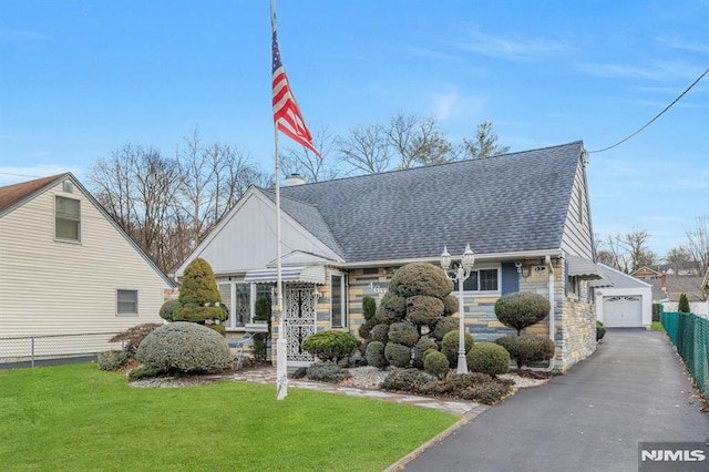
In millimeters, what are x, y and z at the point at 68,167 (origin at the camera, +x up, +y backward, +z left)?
(3009, -23094, 12649)

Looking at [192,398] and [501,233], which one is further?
[501,233]

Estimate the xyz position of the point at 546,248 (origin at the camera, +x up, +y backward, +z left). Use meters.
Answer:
(-0.31, -12.57, -4.62)

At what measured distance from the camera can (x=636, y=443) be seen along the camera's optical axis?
6668 mm

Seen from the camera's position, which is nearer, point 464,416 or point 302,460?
point 302,460

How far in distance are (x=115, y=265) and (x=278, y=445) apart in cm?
1723

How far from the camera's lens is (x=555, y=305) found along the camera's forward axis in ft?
42.0

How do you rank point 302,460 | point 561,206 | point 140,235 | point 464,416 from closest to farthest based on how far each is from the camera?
point 302,460 < point 464,416 < point 561,206 < point 140,235

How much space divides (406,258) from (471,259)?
363 cm

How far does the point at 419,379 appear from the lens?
10297 mm

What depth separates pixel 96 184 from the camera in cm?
3331

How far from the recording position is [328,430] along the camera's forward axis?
23.3ft

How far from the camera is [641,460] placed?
5996 mm

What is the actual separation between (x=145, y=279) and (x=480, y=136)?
2266 centimetres

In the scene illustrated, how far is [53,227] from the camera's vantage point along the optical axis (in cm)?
1911

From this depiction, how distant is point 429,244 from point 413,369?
4573 mm

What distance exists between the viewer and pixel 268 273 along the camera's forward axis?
14.5 metres

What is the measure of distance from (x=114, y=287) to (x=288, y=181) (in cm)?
840

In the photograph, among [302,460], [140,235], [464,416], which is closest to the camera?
[302,460]

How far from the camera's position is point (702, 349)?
10258 mm

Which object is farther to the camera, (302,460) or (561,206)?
(561,206)

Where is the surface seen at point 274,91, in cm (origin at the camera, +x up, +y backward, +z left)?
(271, -981, 151)

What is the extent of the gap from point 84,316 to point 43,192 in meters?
4.83
